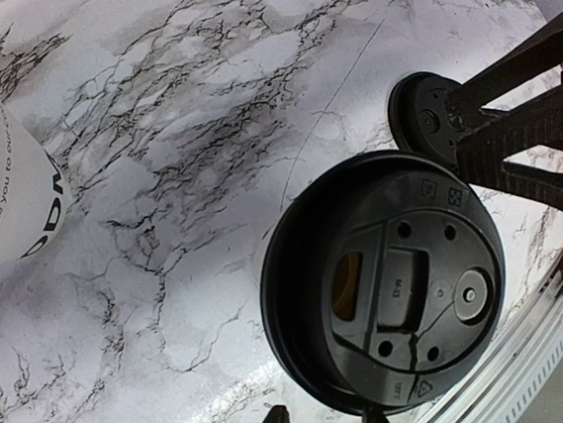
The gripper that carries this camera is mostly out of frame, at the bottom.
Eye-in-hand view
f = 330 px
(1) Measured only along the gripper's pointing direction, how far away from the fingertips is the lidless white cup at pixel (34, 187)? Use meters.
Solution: 0.042
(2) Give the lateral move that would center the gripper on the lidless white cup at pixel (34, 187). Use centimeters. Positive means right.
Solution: -12.4
